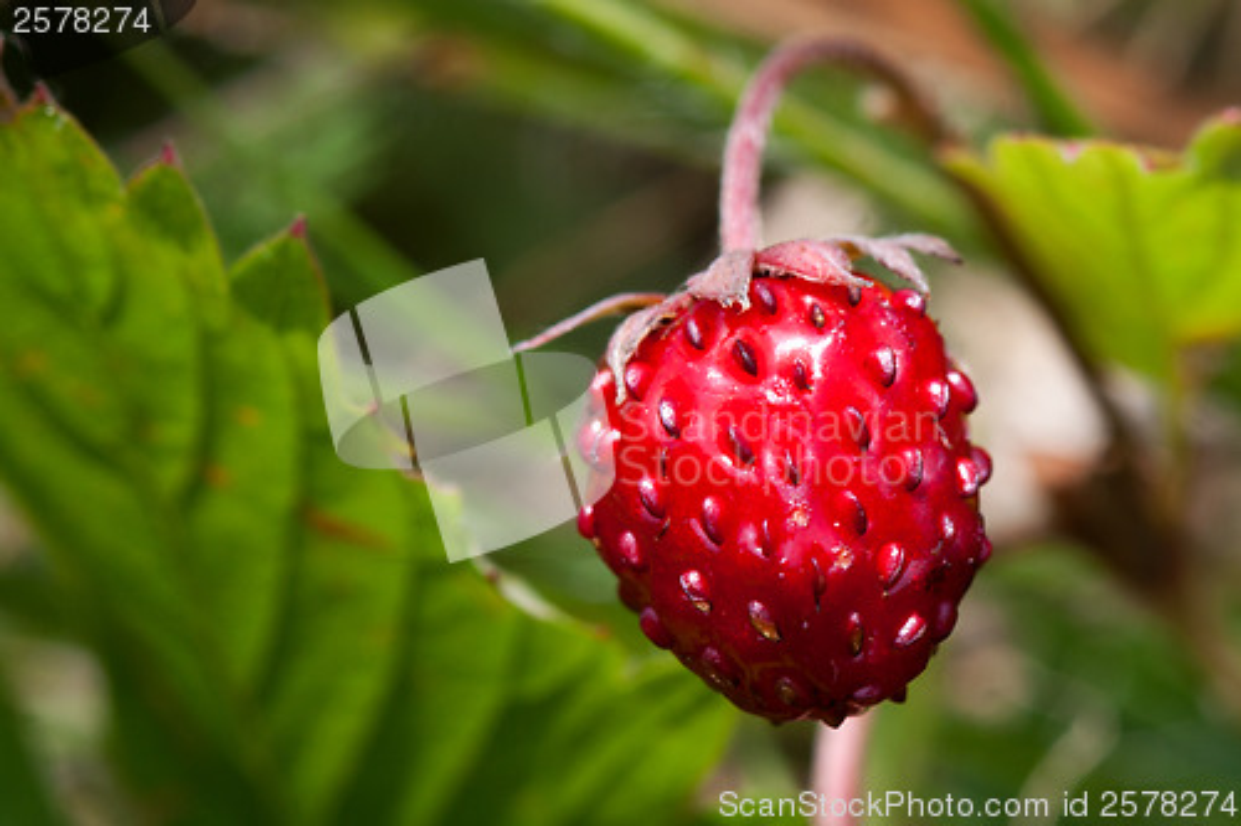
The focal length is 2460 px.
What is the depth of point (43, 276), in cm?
7.9
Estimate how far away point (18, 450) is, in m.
0.09
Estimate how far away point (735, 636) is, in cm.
6.8
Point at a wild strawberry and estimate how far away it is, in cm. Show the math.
Position in the image: (785, 460)
Edges: (760, 73), (815, 718)
Apparent span = sqrt((815 - 760)^2 + (718 - 73)^2) = 647 px
Actual span: about 1.8 cm
Depth = focal length * actual span / apparent span = 2460 * 1.8 / 647 = 6.8 cm
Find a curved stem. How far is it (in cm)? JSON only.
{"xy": [763, 115], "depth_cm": 8.1}
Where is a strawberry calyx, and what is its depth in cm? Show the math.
Position in the image: (778, 264)
Edges: (609, 341), (946, 241)
Apparent span = sqrt((946 - 609)^2 + (341 - 241)^2) = 352 px
Actual span: about 1.0 cm
Depth = focal length * actual span / apparent span = 2460 * 1.0 / 352 = 7.0 cm
